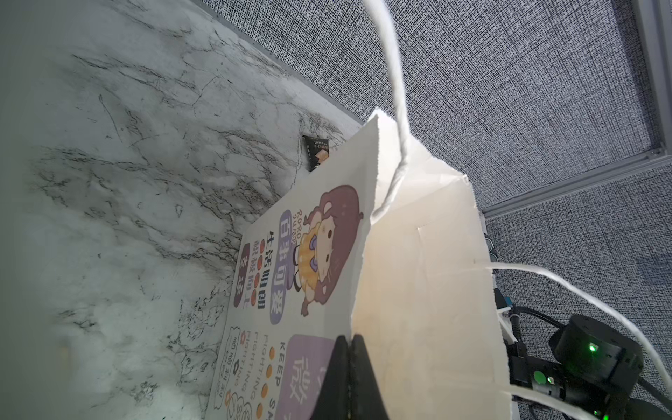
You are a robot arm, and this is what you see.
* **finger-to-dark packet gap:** 16.0 inches
